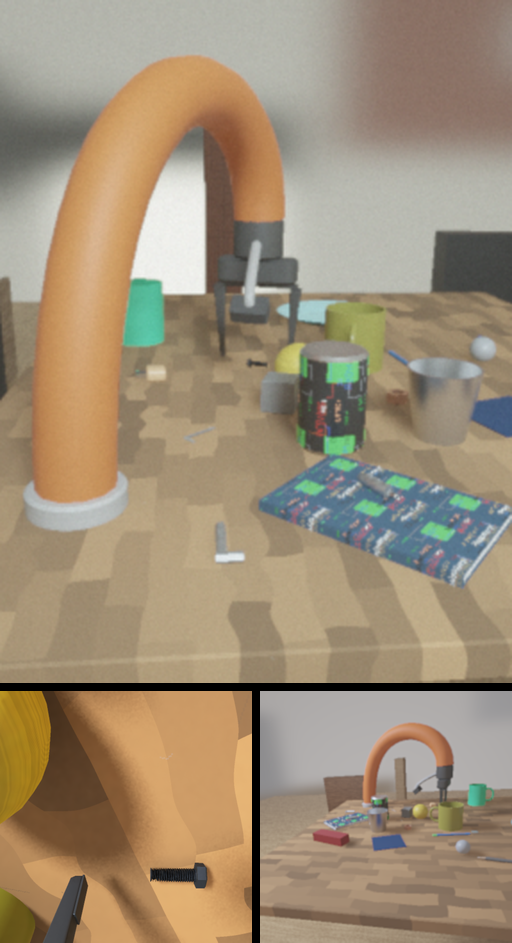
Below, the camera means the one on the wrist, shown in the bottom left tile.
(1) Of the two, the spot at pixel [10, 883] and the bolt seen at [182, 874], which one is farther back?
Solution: spot at pixel [10, 883]
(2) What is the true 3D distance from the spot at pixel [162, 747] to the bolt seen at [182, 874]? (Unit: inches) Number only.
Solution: 2.8
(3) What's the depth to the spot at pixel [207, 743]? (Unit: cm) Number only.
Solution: 10.8
